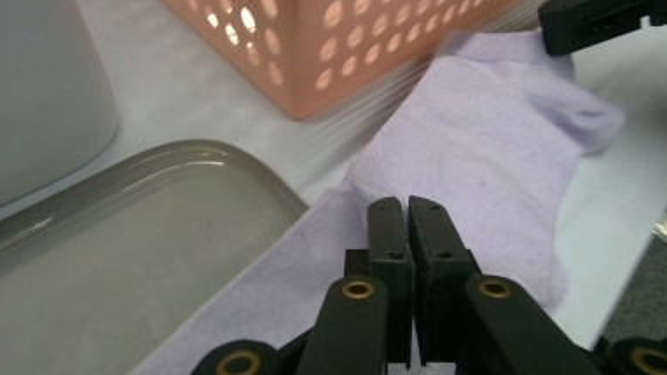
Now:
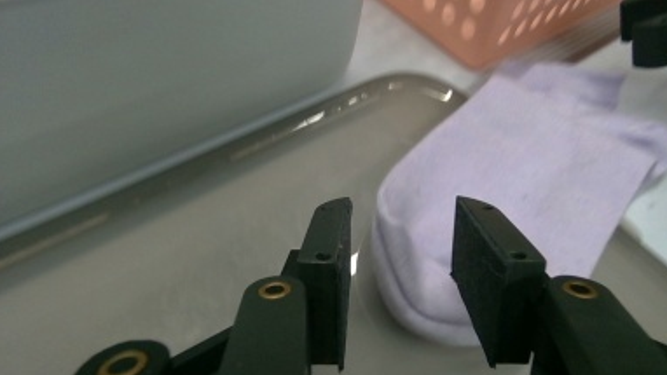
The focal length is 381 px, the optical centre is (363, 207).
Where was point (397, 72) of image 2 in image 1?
[191, 132]
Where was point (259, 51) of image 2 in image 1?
out of view
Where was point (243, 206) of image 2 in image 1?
out of view
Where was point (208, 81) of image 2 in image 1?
out of view
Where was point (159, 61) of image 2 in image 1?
out of view
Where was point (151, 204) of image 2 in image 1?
out of view
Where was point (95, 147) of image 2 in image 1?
out of view
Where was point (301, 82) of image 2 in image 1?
[12, 176]
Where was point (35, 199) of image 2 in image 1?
out of view
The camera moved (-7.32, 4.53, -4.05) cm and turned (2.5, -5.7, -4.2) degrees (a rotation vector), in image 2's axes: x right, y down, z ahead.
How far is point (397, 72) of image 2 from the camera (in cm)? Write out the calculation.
Match in image 1: (191, 132)
Lens distortion: small
Without the rotation = (191, 132) rotated by (-2.5, 5.7, 4.2) degrees = (241, 141)
Disparity in x = 241 − 397 = -156 px
Pixels from centre = 241 − 363 = -122 px
Depth = (focal length × move right − pixels from centre × move ahead) ÷ disparity = (381 × (-7.32) − (-122) × (-4.05)) ÷ (-156) = (-2788.92 − 494.1) ÷ (-156) = -3283.02 ÷ (-156) = 21.0 cm
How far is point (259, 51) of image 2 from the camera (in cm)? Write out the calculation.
Match in image 1: out of view, so can't triangulate
Depth ≈ 14.5 cm
